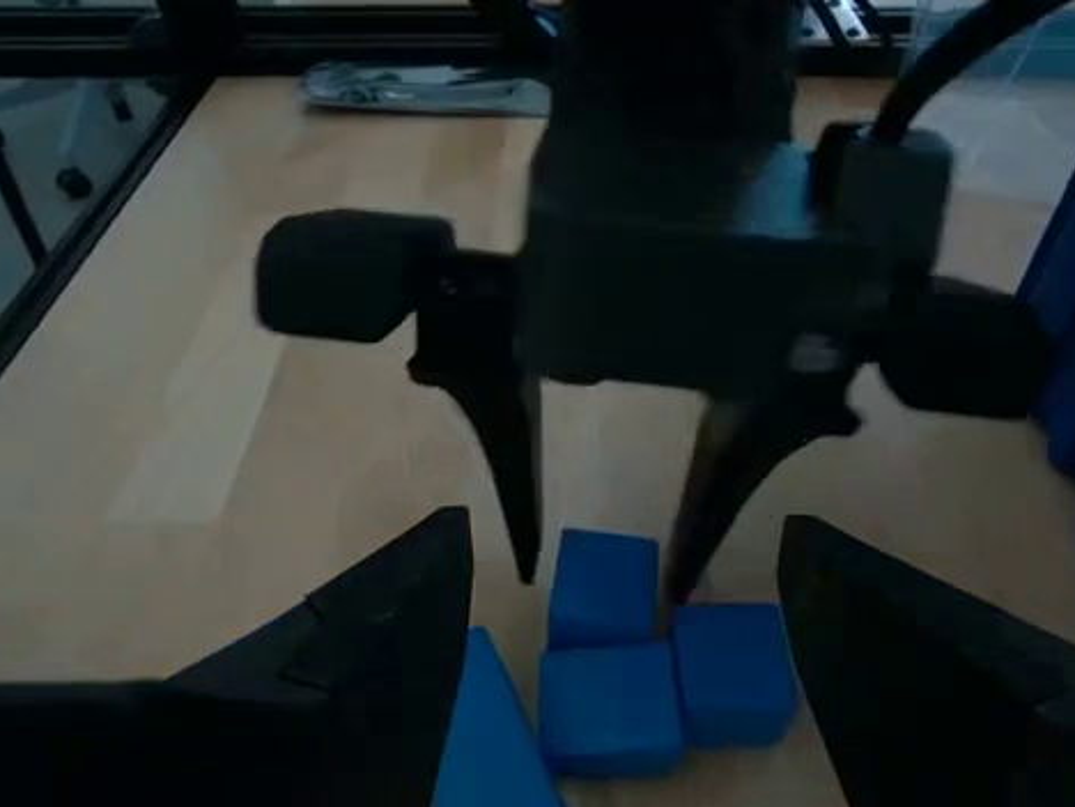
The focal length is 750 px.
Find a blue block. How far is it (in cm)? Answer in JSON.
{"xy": [607, 688], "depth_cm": 20.3}
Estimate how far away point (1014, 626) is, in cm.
7.1
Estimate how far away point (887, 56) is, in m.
0.49
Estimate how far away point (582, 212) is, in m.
0.12
